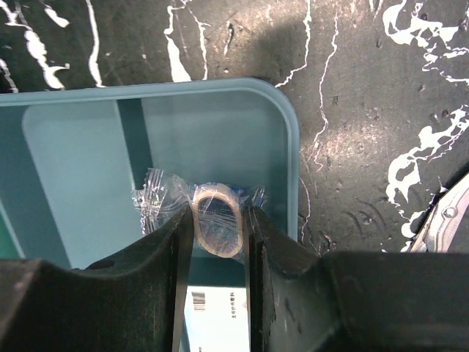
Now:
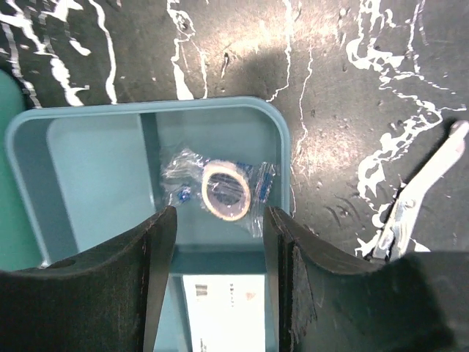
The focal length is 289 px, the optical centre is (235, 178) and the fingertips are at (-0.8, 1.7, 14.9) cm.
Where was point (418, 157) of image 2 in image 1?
[465, 156]
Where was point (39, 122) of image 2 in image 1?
[11, 109]
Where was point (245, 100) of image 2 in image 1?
[246, 82]
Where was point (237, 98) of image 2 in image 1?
[236, 80]
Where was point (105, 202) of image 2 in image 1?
[89, 202]
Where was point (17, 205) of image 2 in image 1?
out of view
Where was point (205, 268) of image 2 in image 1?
[204, 279]
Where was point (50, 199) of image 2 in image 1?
[29, 199]
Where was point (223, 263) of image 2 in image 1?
[222, 272]
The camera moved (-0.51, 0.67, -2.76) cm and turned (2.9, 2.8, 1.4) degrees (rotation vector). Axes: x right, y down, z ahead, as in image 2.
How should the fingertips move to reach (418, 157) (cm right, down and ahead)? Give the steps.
In image 1: (465, 156)
Lens distortion: small
Corrected for the turn = (465, 156) rotated by (-2.9, -2.8, -1.4) degrees = (442, 166)
Parallax in x = 442 - 418 = 24 px
Pixels from centre = 442 - 235 = 207 px
Depth = (focal length * move right - pixels from centre * move ahead) / parallax = (289 * (-0.51) - 207 * (-2.76)) / 24 = (-147.39 - (-571.32)) / 24 = 423.93 / 24 = 17.7 cm
Right of the camera: about 11.4 cm
Down from the camera: about -1.3 cm
From the fingertips = (right, down, depth) - fingertips = (11.4, -1.3, 17.7) - (-0.8, 1.7, 14.9) = (12.2, -3.0, 2.8) cm
Between the fingers? no
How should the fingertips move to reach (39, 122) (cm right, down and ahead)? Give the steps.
In image 1: (11, 109)
Lens distortion: small
Corrected for the turn = (11, 109) rotated by (-2.9, -2.8, -1.4) degrees = (-11, 128)
Parallax in x = -11 - 39 = -50 px
Pixels from centre = -11 - 235 = -246 px
Depth = (focal length * move right - pixels from centre * move ahead) / parallax = (289 * (-0.51) - (-246) * (-2.76)) / (-50) = (-147.39 - 678.96) / (-50) = -826.35 / (-50) = 16.5 cm
Right of the camera = (x - centre x) * depth / focal length = (39 - 235) * 16.5 / 289 = -11.2 cm
Down from the camera = (y - centre y) * depth / focal length = (122 - 178) * 16.5 / 289 = -3.2 cm
From the fingertips = (right, down, depth) - fingertips = (-11.2, -3.2, 16.5) - (-0.8, 1.7, 14.9) = (-10.4, -4.9, 1.6) cm
Between the fingers? no
